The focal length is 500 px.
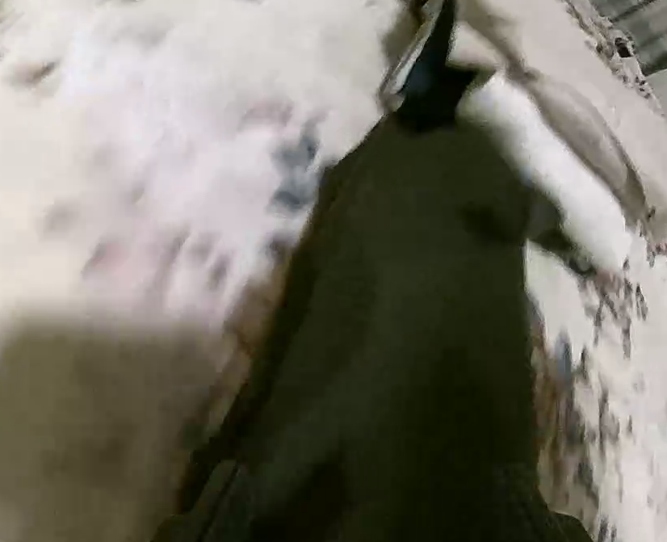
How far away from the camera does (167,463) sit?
22.3cm

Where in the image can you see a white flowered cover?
(1, 153)

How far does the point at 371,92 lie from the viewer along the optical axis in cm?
44.0

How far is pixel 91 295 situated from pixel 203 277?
0.07 meters

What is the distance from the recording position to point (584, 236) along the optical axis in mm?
466

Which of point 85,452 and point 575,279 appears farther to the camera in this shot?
point 575,279

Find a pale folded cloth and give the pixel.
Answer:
(567, 73)

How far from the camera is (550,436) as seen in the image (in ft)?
1.36

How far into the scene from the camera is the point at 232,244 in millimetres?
297

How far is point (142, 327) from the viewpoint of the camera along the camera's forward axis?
24.6 cm

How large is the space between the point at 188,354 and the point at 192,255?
5.8 cm

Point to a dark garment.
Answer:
[404,397]

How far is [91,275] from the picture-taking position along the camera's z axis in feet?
0.79

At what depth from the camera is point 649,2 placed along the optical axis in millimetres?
1461

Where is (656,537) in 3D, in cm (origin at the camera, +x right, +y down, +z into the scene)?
(42.0, 33.7, 47.8)

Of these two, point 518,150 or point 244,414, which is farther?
point 518,150

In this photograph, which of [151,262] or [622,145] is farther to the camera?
[622,145]

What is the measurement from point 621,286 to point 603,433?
0.25 m

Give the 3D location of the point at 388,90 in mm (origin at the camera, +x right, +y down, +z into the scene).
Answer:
(48, -168, 437)

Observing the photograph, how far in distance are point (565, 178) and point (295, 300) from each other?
310mm
